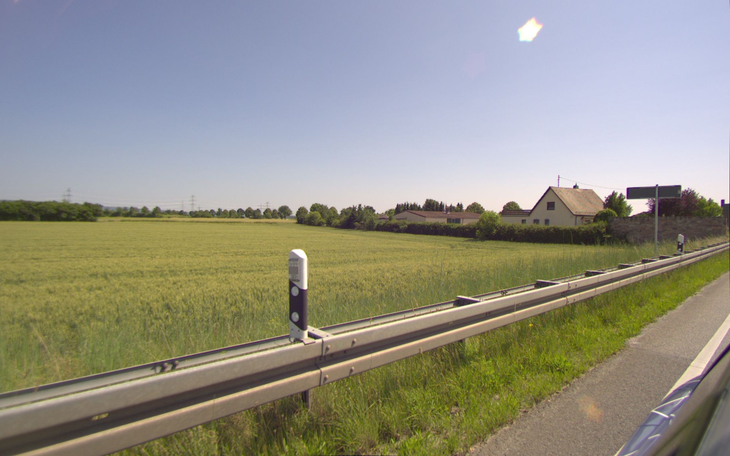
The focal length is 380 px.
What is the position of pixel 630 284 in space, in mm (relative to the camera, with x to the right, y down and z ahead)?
(5148, 1111, 7199)

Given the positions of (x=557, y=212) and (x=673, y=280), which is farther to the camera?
(x=557, y=212)

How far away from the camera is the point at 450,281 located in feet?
43.8

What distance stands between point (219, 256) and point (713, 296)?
21.5 meters

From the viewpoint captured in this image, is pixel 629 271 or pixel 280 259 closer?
pixel 629 271

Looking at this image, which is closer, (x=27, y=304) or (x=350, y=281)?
(x=27, y=304)

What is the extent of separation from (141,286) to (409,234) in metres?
53.8

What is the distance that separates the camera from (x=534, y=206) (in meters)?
63.0

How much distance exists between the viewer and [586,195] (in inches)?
2420

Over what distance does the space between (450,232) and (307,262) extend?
42.6 meters

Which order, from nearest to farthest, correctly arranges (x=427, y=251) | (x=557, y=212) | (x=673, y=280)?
(x=673, y=280) < (x=427, y=251) < (x=557, y=212)

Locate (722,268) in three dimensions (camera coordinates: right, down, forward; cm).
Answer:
(1284, 152, 1338)

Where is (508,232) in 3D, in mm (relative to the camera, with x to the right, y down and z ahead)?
(19433, 1100, 49430)

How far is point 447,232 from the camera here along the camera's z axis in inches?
2366

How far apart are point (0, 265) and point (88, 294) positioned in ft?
36.0

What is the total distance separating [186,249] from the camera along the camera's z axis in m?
26.2

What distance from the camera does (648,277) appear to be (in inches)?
334

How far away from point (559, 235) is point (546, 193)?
21.5m

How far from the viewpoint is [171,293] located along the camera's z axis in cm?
952

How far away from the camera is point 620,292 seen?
6.61 metres

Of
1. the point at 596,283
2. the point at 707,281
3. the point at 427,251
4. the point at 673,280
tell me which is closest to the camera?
the point at 596,283

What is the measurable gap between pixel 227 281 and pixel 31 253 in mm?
17001

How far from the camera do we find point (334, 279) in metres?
12.0
